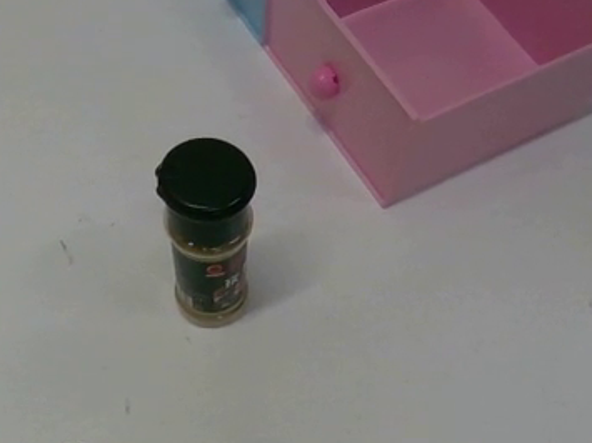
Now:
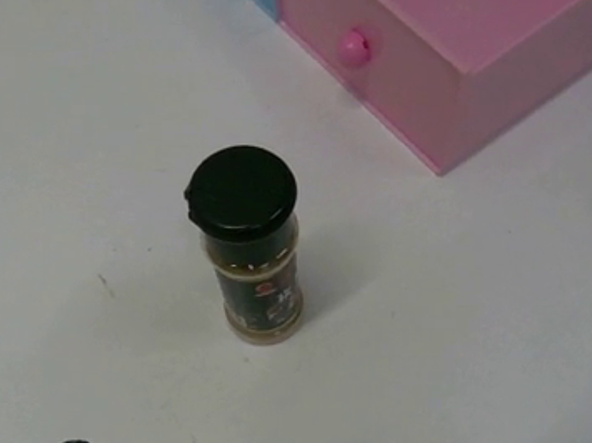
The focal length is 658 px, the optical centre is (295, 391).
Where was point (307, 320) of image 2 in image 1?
[250, 310]
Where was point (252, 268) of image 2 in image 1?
[206, 250]
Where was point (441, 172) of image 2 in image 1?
[385, 204]
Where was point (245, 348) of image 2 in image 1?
[188, 328]
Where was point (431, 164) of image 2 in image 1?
[377, 195]
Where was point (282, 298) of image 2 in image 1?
[229, 284]
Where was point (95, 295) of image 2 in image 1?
[53, 257]
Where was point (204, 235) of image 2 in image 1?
[168, 210]
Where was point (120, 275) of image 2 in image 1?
[80, 243]
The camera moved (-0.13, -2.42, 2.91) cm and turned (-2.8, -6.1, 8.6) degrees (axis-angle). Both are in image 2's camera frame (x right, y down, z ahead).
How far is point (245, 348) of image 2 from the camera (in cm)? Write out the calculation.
Same point in image 1: (188, 328)
Lens distortion: small
Corrected for the turn = (188, 328) rotated by (2.8, 6.1, -8.6) degrees = (248, 308)
Disparity in y = 308 − 348 = -40 px
Pixels from centre = 308 − 391 = -83 px
Depth = (focal length × move down − pixels from centre × move ahead) ÷ disparity = (658 × (-2.42) − (-83) × 2.91) ÷ (-40) = (-1592.36 − (-241.53)) ÷ (-40) = -1350.83 ÷ (-40) = 33.8 cm
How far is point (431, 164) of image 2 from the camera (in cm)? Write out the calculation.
Same point in image 1: (377, 195)
Lens distortion: small
Corrected for the turn = (377, 195) rotated by (2.8, 6.1, -8.6) degrees = (417, 140)
Disparity in y = 140 − 164 = -24 px
Pixels from centre = 140 − 391 = -251 px
Depth = (focal length × move down − pixels from centre × move ahead) ÷ disparity = (658 × (-2.42) − (-251) × 2.91) ÷ (-24) = (-1592.36 − (-730.41)) ÷ (-24) = -861.95 ÷ (-24) = 35.9 cm
